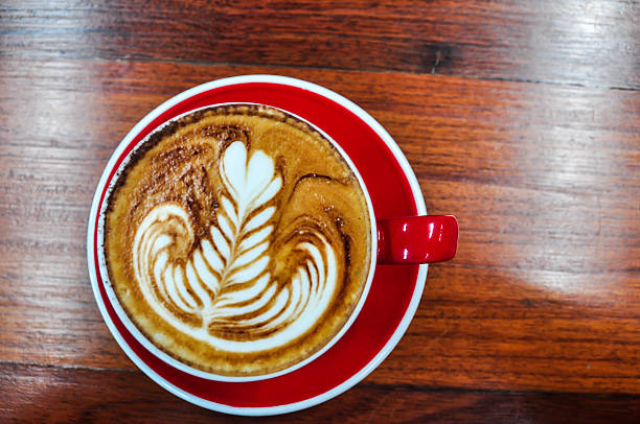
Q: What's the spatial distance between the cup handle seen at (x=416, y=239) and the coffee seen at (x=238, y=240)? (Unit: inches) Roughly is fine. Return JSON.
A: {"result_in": 3}
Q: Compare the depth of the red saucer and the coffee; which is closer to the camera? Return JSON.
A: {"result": "coffee"}
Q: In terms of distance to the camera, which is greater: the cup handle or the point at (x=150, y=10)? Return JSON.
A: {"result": "point at (x=150, y=10)"}
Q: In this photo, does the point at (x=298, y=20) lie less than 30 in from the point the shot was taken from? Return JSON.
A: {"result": true}
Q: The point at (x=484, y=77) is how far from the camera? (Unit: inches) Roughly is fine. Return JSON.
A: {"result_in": 13}
